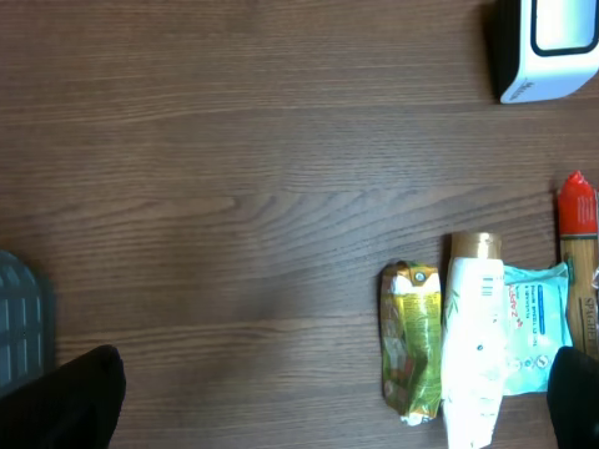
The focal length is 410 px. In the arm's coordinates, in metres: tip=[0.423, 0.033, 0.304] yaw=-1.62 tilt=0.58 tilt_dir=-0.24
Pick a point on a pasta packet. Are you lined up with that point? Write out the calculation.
Pasta packet: pixel (598, 213)
Spot straight below the gripper: (291, 293)
Gap right in the image ~ 0.303 m
Gap up in the image ~ 0.080 m
Image right, in the arm's axes = (cos(yaw), sin(yaw)) = (cos(-1.62), sin(-1.62)) = (-0.049, -0.999)
Image up, in the arm's axes = (-sin(yaw), cos(yaw)) = (0.999, -0.049)
Move = gap right * image right + gap up * image up = 0.303 * (-0.049, -0.999) + 0.080 * (0.999, -0.049) = (0.065, -0.307) m
Target = tip + move = (0.423, 0.033) + (0.065, -0.307) = (0.488, -0.274) m
Length of the move = sqrt(0.065**2 + (-0.307)**2) = 0.314 m
Lined up (within 0.02 m)? 0.314 >= 0.02, so no
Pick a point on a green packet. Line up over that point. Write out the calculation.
Green packet: pixel (409, 280)
Spot straight below the gripper: (291, 293)
Gap right in the image ~ 0.103 m
Gap up in the image ~ 0.015 m
Image right, in the arm's axes = (cos(yaw), sin(yaw)) = (cos(-1.62), sin(-1.62)) = (-0.049, -0.999)
Image up, in the arm's axes = (-sin(yaw), cos(yaw)) = (0.999, -0.049)
Move = gap right * image right + gap up * image up = 0.103 * (-0.049, -0.999) + 0.015 * (0.999, -0.049) = (0.010, -0.104) m
Target = tip + move = (0.423, 0.033) + (0.010, -0.104) = (0.433, -0.071) m
Length of the move = sqrt(0.010**2 + (-0.104)**2) = 0.104 m
Lined up before the move (within 0.02 m)? 0.104 >= 0.02, so no
